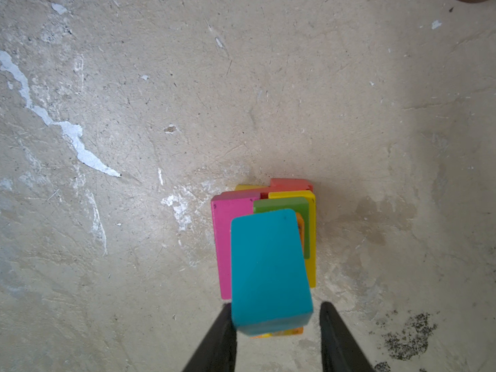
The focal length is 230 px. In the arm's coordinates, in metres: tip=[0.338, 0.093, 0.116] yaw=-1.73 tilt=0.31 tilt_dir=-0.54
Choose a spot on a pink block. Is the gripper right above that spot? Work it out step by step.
Pink block: pixel (223, 245)
Going straight down, the gripper lands at: (274, 317)
Offset right in the picture ≈ -0.025 m
Offset up in the picture ≈ 0.011 m
Picture right, in the arm's axes = (cos(yaw), sin(yaw)) = (cos(-1.73), sin(-1.73)) = (-0.159, -0.987)
Picture up, in the arm's axes = (-sin(yaw), cos(yaw)) = (0.987, -0.159)
Move = offset right × picture right + offset up × picture up = -0.025 × (-0.159, -0.987) + 0.011 × (0.987, -0.159) = (0.015, 0.023) m
Target = tip + move = (0.338, 0.093) + (0.015, 0.023) = (0.353, 0.116) m
Distance to move = √(0.015² + 0.023²) = 0.027 m
Lined up (within 0.02 m)? 0.027 ≥ 0.02, so no
